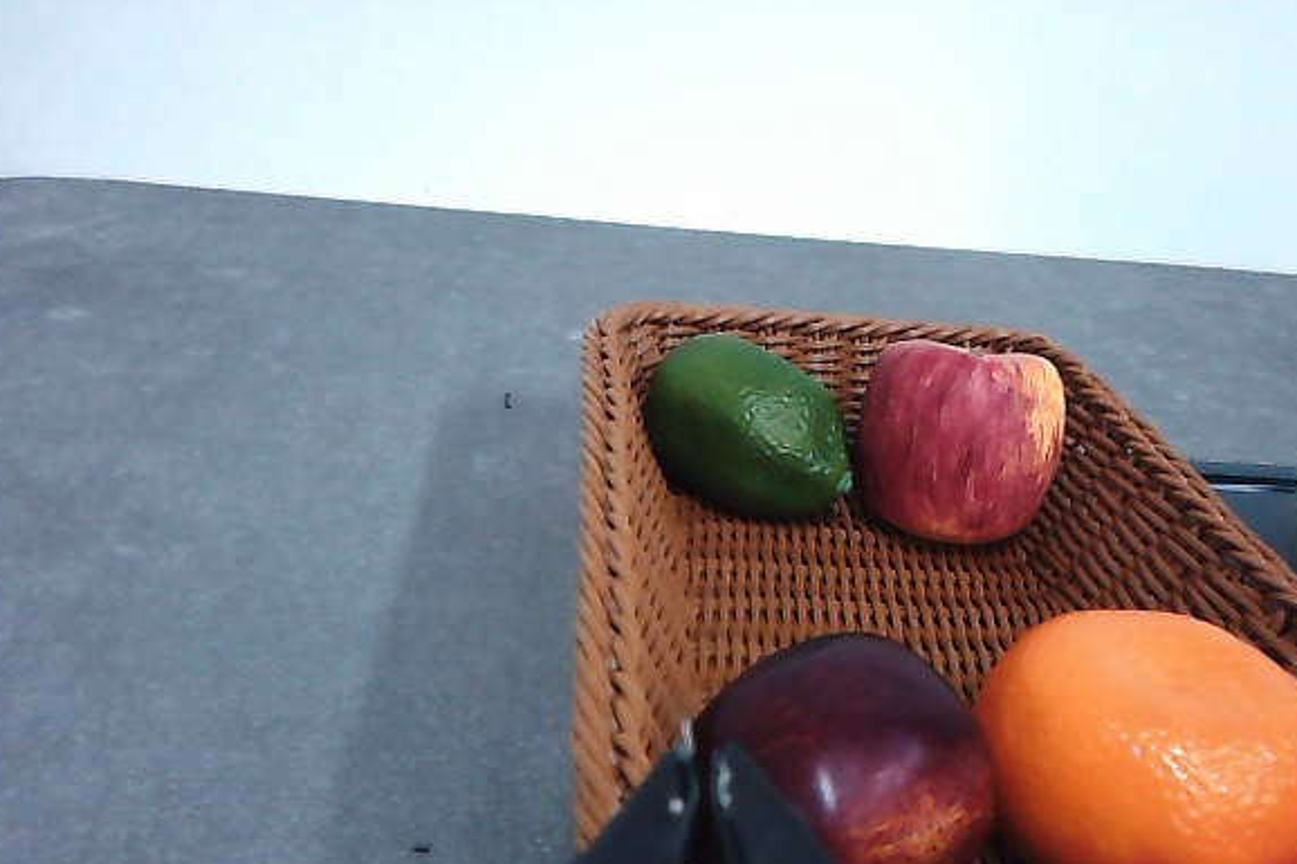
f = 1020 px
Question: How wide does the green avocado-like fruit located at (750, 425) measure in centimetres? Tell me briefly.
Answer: I'd estimate 8.1 cm.

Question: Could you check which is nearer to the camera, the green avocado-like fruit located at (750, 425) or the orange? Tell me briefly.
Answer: The orange is nearer.

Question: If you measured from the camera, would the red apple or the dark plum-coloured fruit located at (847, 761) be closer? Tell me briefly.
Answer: Should be the dark plum-coloured fruit.

